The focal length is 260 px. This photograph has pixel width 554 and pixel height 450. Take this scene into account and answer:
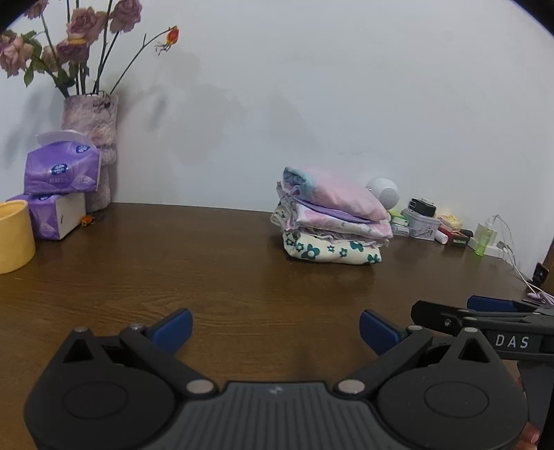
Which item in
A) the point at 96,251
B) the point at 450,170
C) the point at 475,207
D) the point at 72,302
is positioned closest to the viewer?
the point at 72,302

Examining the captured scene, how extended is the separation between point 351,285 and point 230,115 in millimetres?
421

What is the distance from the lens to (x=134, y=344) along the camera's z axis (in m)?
0.08

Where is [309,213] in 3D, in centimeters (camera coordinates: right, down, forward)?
(4.4, -5.0, 34.4)

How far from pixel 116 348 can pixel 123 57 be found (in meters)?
0.62

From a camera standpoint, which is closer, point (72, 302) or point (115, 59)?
point (72, 302)

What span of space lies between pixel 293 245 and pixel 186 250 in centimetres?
15.5

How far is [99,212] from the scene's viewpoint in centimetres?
42.5

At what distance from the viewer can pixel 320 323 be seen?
0.26m

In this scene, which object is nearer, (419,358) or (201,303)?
(419,358)

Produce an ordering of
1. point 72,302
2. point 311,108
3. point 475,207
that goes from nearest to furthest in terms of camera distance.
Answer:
point 72,302
point 311,108
point 475,207

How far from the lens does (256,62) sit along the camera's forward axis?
44.5 centimetres

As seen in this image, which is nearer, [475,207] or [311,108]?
[311,108]

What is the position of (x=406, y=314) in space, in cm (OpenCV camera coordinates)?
(16.7, 8.2, 29.6)

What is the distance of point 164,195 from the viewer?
1.760ft

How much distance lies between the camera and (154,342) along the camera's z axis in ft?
0.31

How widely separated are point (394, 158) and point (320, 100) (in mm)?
251

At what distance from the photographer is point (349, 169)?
594mm

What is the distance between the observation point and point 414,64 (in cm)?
48.3

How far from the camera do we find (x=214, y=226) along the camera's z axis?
17.77 inches

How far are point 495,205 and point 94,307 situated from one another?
120.4 cm

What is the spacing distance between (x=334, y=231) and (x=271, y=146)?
0.896 feet

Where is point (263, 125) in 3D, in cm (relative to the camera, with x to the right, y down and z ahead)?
(-3.1, -27.2, 51.4)
